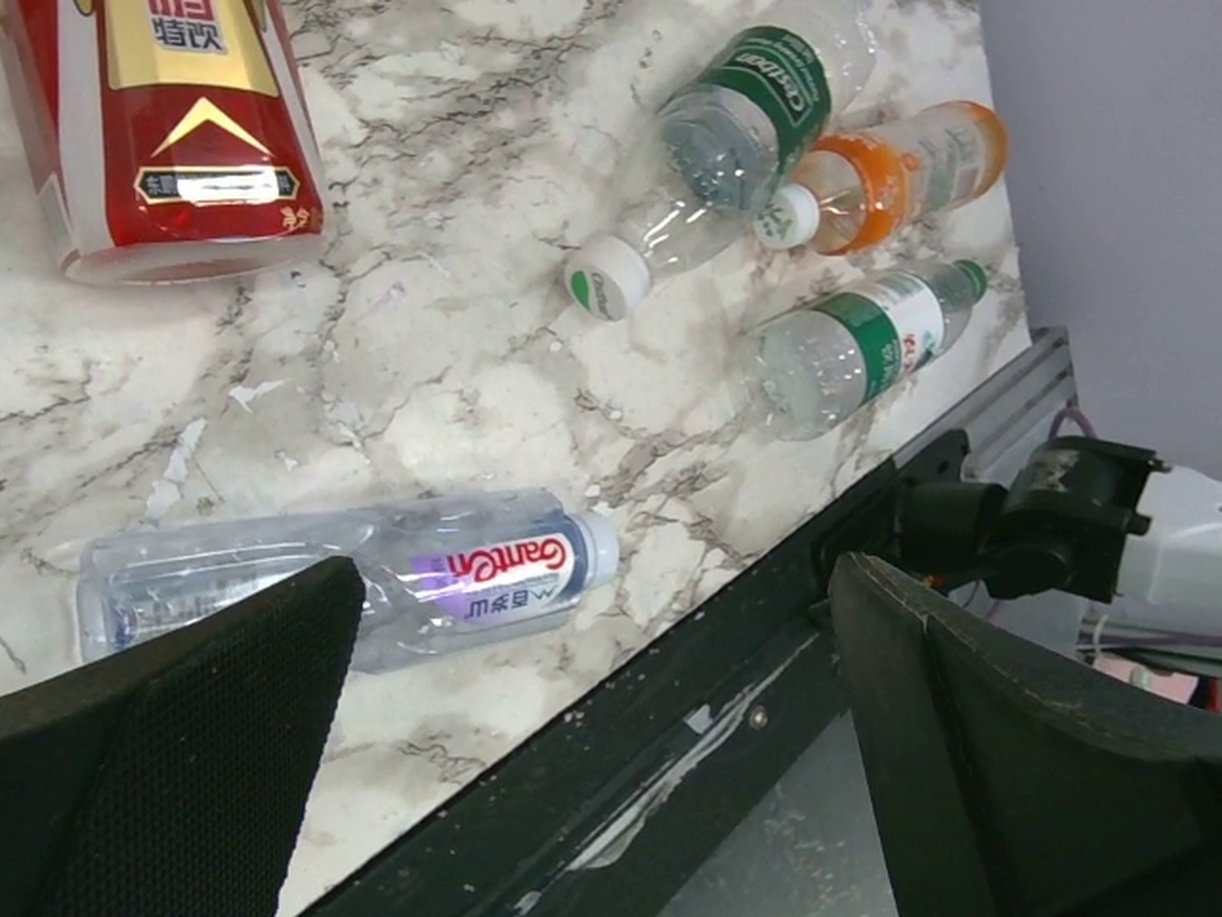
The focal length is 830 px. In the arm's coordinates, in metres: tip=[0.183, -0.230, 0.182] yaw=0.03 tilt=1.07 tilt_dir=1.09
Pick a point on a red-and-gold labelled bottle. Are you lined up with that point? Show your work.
Red-and-gold labelled bottle: pixel (151, 81)
Spot straight below the gripper: (263, 522)
Offset right in the image ≈ -0.048 m
Offset up in the image ≈ 0.111 m
Image right, in the arm's axes = (cos(yaw), sin(yaw)) = (cos(0.03), sin(0.03)) = (1.000, 0.030)
Image up, in the arm's axes = (-sin(yaw), cos(yaw)) = (-0.030, 1.000)
Move = offset right × image right + offset up × image up = -0.048 × (1.000, 0.030) + 0.111 × (-0.030, 1.000) = (-0.051, 0.110) m
Target = tip + move = (0.183, -0.230) + (-0.051, 0.110) = (0.132, -0.120) m
Length of the move = √((-0.051)² + 0.110²) = 0.121 m
Lined up (within 0.02 m)? 0.121 ≥ 0.02, so no
